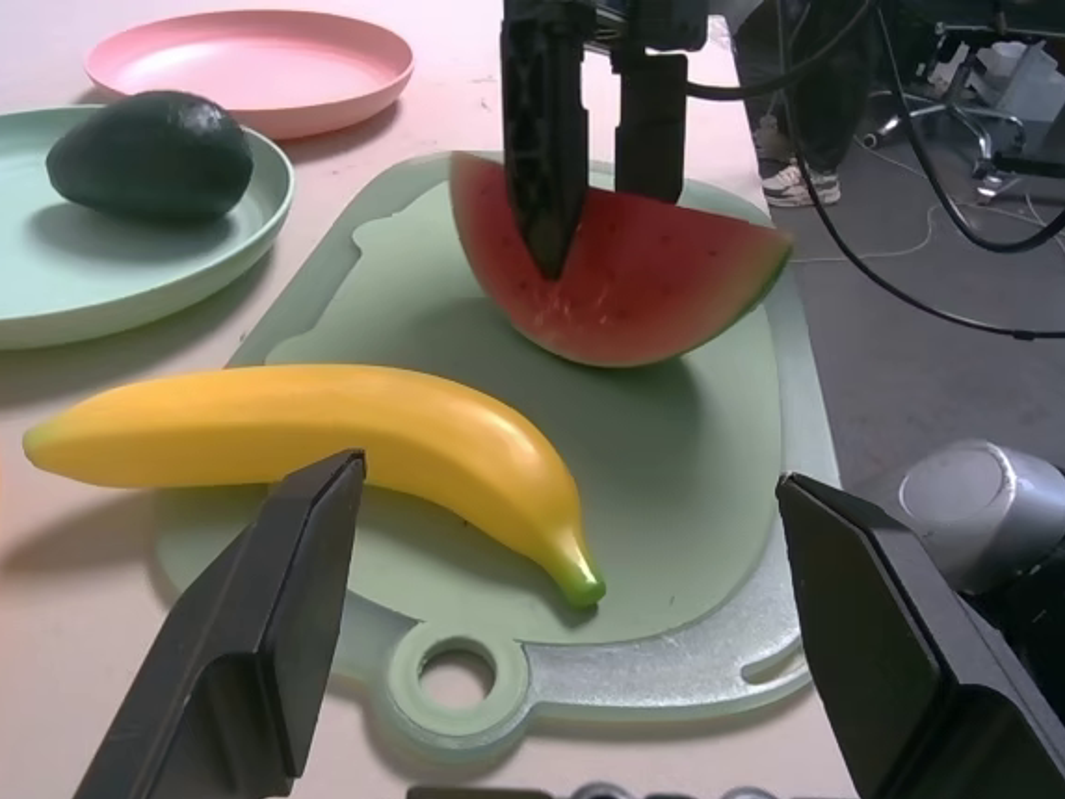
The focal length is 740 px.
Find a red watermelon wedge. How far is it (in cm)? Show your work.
Location: (662, 277)
Endpoints: (583, 363), (624, 193)
Size in pixels = √((624 − 583)² + (363 − 193)²) = 175 px
True size ≈ 5.8 cm
Depth = focal length × true size / size in pixels = 740 × 5.8 / 175 = 24.5 cm
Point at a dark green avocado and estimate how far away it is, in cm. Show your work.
Location: (162, 157)
Endpoints: (149, 93), (149, 220)
Size in pixels = 220 − 93 = 127 px
True size ≈ 5.0 cm
Depth = focal length × true size / size in pixels = 740 × 5.0 / 127 = 29.1 cm
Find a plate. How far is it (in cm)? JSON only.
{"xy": [294, 73], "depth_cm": 47.1}
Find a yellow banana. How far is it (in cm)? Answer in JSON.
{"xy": [443, 441], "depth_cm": 19.3}
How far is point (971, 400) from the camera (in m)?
1.592
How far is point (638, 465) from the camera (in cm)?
22.7
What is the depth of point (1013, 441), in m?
1.499
